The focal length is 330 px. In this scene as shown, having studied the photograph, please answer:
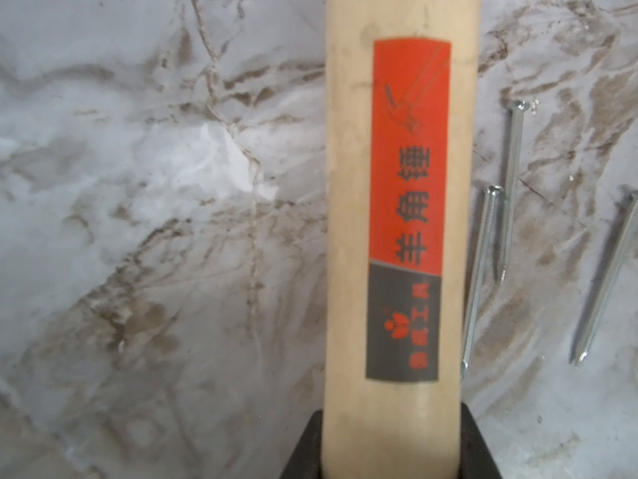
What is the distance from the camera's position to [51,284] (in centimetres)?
11.3

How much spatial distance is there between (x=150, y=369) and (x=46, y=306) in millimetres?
35

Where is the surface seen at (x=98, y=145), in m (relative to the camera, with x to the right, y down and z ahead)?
(-0.069, -0.028, 0.119)

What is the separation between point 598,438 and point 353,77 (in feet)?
0.391

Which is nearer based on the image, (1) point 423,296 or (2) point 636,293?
(1) point 423,296

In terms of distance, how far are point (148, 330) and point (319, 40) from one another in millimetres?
105

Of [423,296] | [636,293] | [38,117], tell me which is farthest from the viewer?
[38,117]

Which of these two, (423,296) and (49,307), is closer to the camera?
(423,296)

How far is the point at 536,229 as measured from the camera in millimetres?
101

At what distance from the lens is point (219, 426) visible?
10.1 cm

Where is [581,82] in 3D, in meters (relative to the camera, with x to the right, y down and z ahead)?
(0.097, -0.055, 0.108)

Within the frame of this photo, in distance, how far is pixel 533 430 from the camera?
0.090 m

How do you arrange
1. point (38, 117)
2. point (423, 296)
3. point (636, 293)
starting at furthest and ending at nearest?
point (38, 117)
point (636, 293)
point (423, 296)

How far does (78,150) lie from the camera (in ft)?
0.392

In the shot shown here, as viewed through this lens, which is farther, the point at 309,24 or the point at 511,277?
the point at 309,24

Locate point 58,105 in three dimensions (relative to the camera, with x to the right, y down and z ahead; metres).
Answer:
(-0.082, -0.041, 0.123)

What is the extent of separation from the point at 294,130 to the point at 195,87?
0.036 meters

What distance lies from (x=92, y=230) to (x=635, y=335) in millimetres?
175

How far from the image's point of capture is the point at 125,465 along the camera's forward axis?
102 millimetres

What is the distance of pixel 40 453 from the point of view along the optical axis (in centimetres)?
10.5

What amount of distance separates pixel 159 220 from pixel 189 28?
0.064m

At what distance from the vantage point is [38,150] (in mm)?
121

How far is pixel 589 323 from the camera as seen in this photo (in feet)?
0.307
